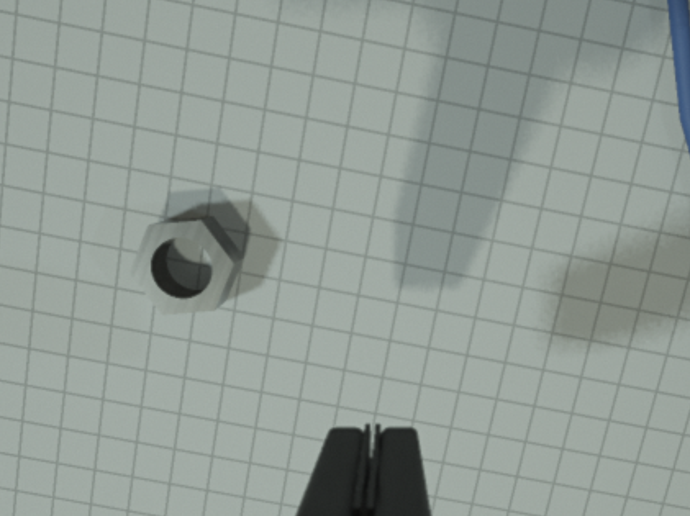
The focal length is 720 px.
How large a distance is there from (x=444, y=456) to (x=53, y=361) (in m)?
0.093

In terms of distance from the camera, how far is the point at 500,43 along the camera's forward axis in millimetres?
152

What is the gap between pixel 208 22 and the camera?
0.157 metres

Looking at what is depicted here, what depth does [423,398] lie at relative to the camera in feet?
0.540

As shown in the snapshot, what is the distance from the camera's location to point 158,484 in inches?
6.83

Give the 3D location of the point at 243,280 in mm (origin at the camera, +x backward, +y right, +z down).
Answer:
(-165, -23, 5)

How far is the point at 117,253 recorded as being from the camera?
16.6cm

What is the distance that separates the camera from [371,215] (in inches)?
6.29

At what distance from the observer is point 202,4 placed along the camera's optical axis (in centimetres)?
15.7

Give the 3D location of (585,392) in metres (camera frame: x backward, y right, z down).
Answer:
(-0.161, 0.056, 0.031)

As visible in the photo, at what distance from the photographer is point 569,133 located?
153 mm

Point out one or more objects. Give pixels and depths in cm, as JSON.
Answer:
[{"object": "nut", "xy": [161, 277], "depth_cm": 16.0}]
